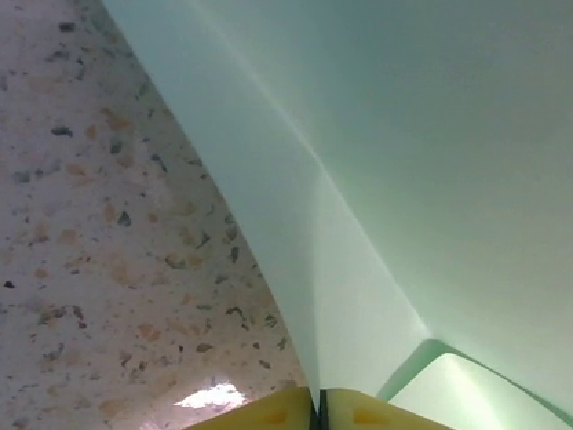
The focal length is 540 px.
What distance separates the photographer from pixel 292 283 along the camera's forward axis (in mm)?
108

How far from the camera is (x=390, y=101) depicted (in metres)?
0.107

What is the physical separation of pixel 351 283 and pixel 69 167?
6.0cm

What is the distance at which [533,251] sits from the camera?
123 mm

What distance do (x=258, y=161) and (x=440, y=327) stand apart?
2.46 inches

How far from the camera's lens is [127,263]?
0.094 m

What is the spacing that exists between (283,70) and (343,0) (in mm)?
17

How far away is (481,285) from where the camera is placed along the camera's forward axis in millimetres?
125

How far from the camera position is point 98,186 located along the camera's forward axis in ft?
0.294

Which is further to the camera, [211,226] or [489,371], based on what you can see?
[489,371]

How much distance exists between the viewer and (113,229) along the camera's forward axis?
0.092m

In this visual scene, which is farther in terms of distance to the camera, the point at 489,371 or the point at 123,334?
the point at 489,371

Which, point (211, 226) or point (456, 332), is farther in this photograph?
point (456, 332)

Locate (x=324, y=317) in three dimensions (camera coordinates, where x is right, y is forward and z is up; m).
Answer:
(0.008, 0.113, -0.022)

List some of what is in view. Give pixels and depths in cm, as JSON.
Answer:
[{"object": "pale mint-green paper plane", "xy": [464, 135], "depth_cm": 11.3}]

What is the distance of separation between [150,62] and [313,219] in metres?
0.043

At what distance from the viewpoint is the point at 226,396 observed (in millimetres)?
106

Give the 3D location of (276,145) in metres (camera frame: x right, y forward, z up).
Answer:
(-0.002, 0.103, 0.013)
